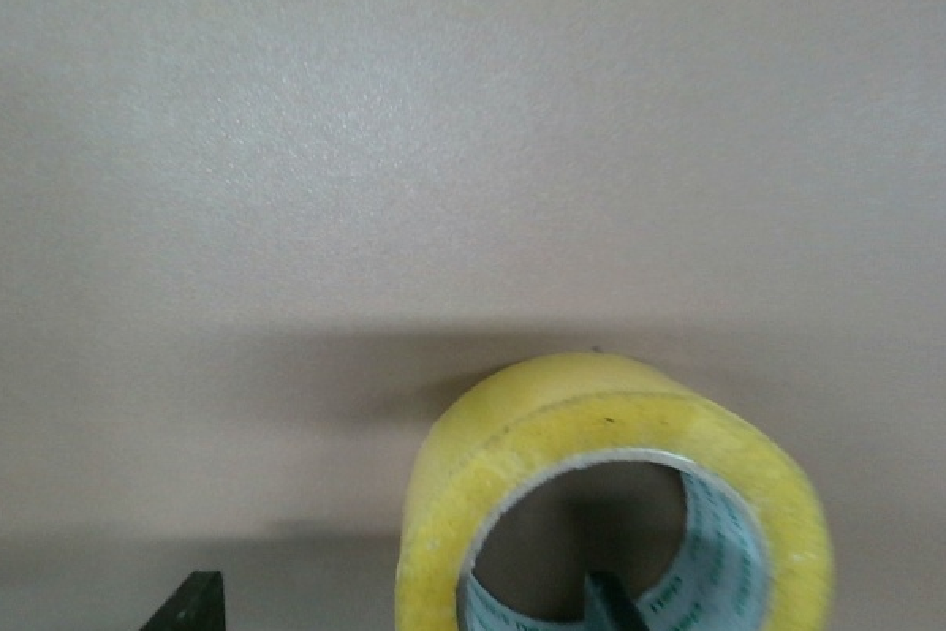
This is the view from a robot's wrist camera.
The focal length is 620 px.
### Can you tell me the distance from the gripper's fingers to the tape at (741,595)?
Close to 9.0 cm.

